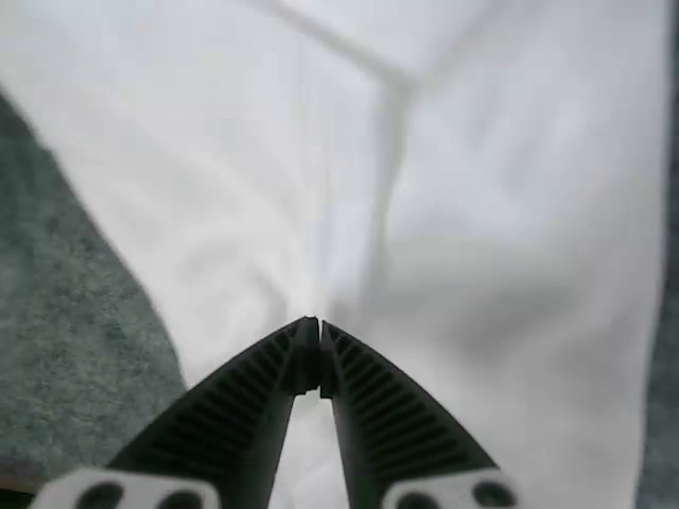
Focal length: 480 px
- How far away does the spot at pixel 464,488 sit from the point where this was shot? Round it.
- The camera is 7 cm from the spot at pixel 464,488.
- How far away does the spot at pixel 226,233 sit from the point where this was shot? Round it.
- The camera is 14 cm from the spot at pixel 226,233.
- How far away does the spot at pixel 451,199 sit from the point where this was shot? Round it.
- The camera is 13 cm from the spot at pixel 451,199.
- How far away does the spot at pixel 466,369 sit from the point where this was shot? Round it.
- The camera is 15 cm from the spot at pixel 466,369.
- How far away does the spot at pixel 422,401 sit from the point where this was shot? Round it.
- The camera is 10 cm from the spot at pixel 422,401.
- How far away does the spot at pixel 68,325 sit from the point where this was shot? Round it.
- The camera is 16 cm from the spot at pixel 68,325.
